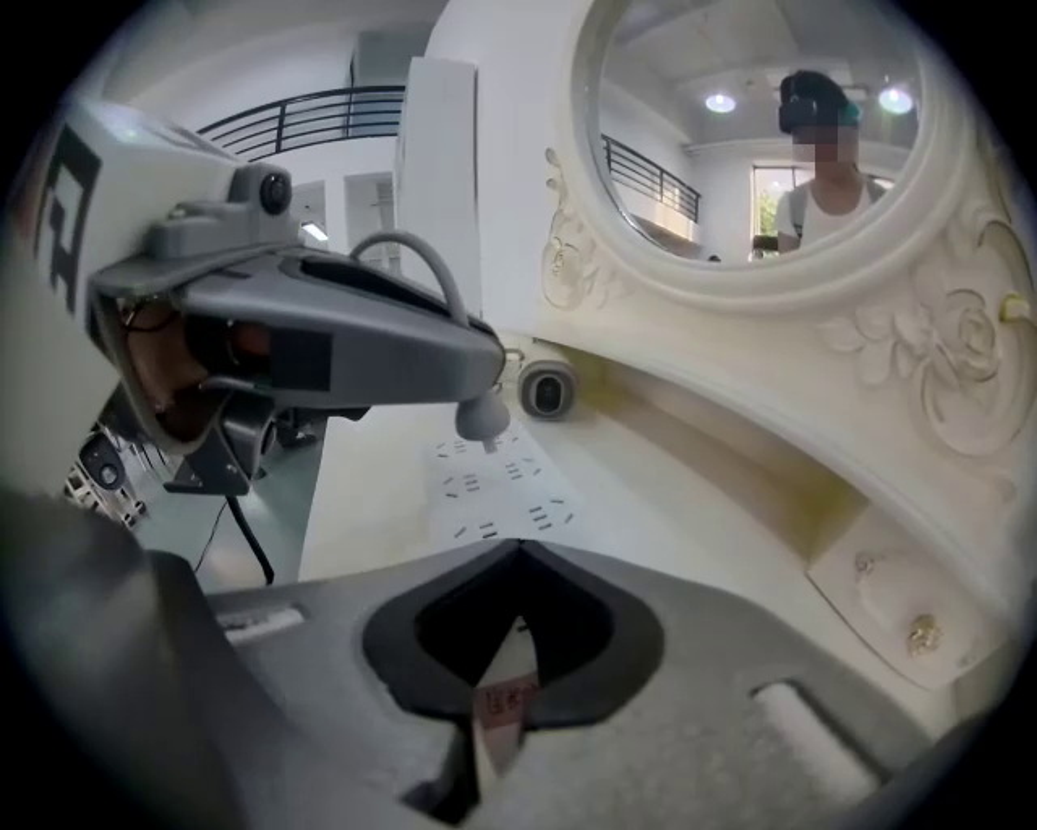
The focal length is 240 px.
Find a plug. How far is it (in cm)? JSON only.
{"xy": [482, 420], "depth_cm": 10.6}
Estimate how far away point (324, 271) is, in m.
0.076
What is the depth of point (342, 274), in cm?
8.3
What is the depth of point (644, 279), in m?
0.269
